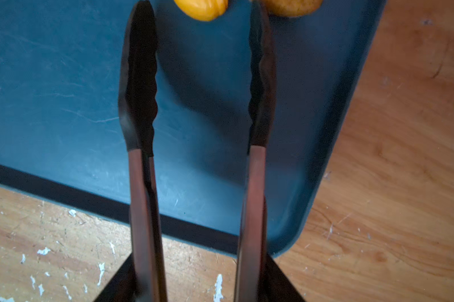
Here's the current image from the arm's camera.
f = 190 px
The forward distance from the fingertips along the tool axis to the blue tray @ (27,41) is 3.7 inches.
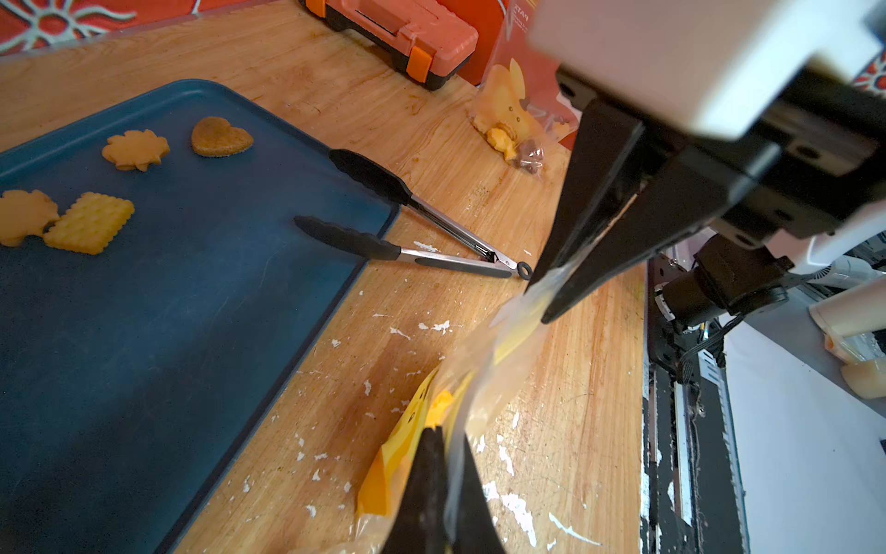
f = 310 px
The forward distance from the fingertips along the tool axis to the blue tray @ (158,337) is 4.5 inches.
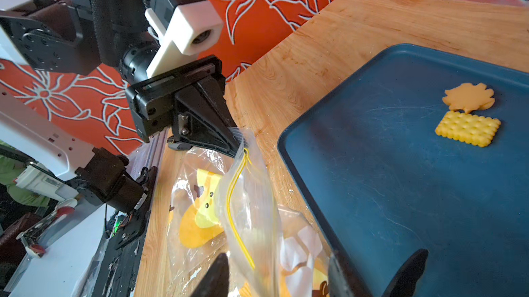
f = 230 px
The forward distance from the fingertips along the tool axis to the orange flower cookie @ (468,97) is 7.4 inches.
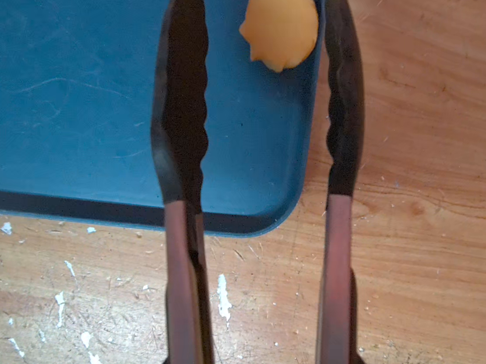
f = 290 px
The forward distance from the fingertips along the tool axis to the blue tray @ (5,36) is 4.8 inches.
